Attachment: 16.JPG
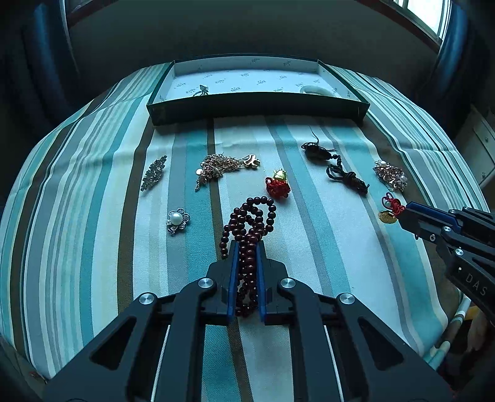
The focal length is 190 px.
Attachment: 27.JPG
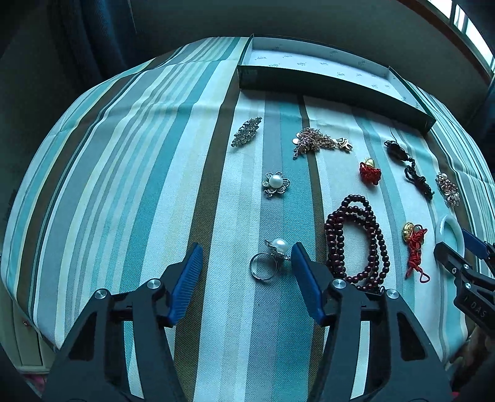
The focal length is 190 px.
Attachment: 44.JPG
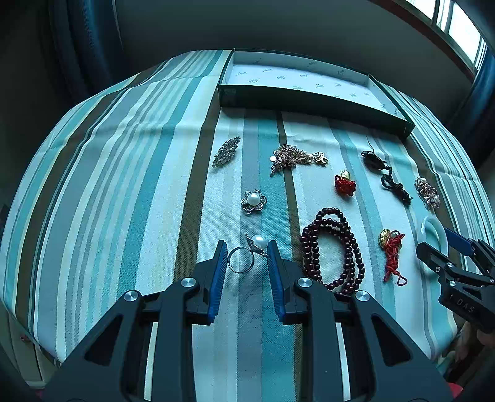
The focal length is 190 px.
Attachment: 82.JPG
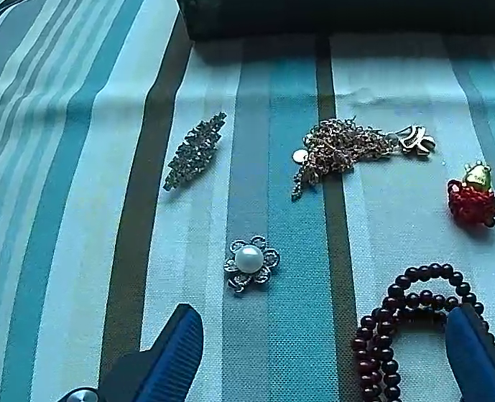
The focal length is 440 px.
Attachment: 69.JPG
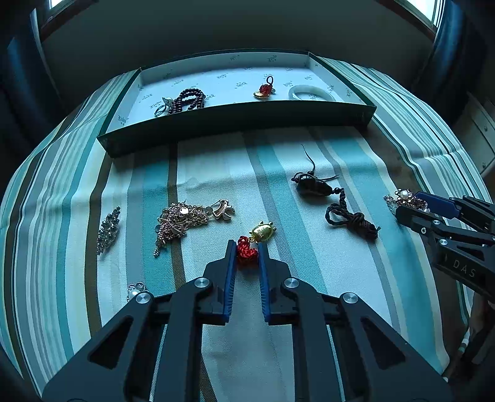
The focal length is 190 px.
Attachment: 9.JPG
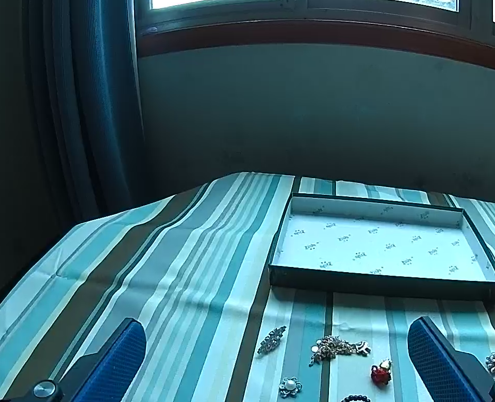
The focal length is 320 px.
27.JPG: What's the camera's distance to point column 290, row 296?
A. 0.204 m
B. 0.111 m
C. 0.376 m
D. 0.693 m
B
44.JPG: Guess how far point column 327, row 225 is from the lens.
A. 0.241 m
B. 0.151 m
B
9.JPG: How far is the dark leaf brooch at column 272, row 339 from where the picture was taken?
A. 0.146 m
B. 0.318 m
B
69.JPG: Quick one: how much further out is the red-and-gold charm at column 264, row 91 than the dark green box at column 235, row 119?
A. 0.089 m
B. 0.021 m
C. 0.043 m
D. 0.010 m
C
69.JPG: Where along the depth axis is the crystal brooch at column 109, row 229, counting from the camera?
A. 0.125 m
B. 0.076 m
A
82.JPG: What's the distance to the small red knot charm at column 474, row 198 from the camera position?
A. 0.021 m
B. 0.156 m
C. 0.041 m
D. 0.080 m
B
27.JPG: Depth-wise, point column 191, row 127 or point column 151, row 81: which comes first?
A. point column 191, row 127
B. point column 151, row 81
A
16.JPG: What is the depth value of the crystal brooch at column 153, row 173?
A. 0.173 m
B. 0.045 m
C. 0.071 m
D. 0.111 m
A
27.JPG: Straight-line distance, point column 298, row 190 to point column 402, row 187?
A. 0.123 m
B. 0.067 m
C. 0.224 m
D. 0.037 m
A
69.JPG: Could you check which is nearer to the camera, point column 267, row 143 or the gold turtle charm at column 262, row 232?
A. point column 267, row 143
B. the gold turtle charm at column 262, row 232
B
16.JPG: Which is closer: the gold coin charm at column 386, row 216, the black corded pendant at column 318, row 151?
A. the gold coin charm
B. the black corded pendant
A
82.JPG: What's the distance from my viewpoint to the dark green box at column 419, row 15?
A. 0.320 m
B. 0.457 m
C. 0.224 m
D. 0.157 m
C
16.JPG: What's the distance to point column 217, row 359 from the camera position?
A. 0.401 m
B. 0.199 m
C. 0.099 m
C
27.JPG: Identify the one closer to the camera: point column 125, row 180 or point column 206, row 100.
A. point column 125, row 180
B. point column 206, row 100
A
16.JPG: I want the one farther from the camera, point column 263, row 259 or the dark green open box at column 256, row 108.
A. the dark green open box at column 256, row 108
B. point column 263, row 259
A
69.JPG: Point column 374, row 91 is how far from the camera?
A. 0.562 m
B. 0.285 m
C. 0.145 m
B
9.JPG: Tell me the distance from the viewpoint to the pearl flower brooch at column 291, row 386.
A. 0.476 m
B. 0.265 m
B
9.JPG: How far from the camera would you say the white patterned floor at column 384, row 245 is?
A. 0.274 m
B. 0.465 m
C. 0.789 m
B
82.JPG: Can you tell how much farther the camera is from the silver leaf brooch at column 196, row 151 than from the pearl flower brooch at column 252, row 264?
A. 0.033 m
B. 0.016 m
A
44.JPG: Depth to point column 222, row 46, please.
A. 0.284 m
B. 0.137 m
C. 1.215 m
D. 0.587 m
D
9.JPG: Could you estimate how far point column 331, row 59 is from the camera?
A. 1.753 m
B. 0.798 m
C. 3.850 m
B
